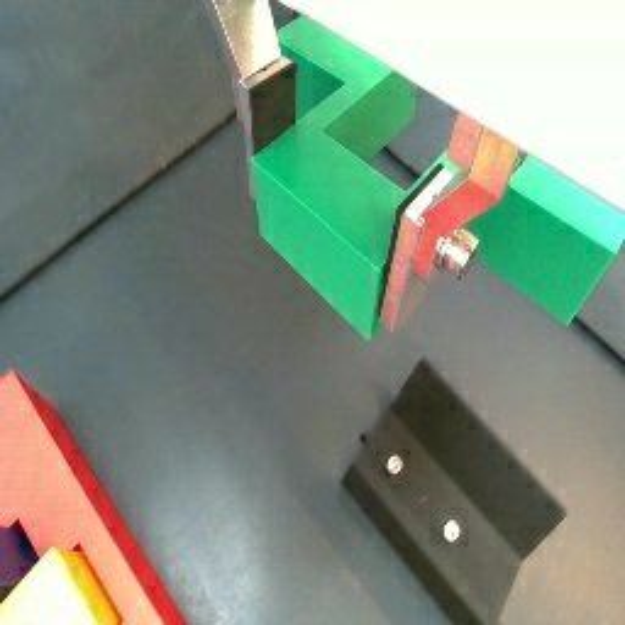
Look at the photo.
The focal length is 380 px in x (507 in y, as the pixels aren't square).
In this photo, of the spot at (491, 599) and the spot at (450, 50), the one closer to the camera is the spot at (450, 50).
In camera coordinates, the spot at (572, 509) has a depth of 11.4 inches.
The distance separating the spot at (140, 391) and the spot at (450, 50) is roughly 11.2 inches.
